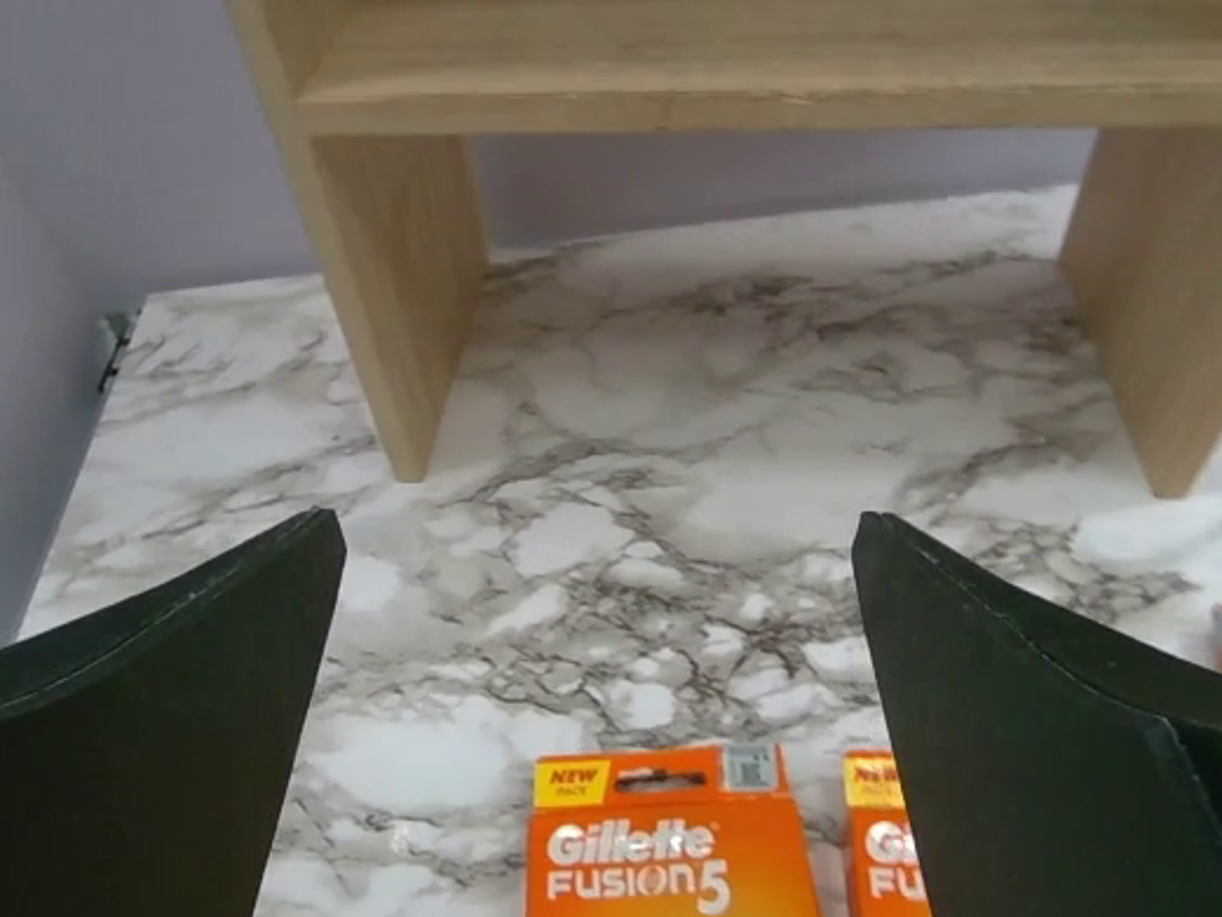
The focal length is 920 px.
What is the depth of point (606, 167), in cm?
60.2
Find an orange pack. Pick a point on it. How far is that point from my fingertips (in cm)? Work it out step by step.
Where the fingertips would meet: at (595, 535), depth ≈ 14.9 cm
Orange pack: at (667, 864), depth ≈ 32.5 cm
Ahead = object depth - fingertip depth = 32.5 - 14.9 = 17.6 cm
Right of the fingertips ≈ 1.8 cm
Down from the fingertips ≈ 13.9 cm
Total distance = sqrt(ahead^2 + right^2 + down^2) = sqrt(17.6^2 + 1.8^2 + 13.9^2) = 22.5 cm
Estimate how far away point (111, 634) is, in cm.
9.4
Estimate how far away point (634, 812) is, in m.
0.338
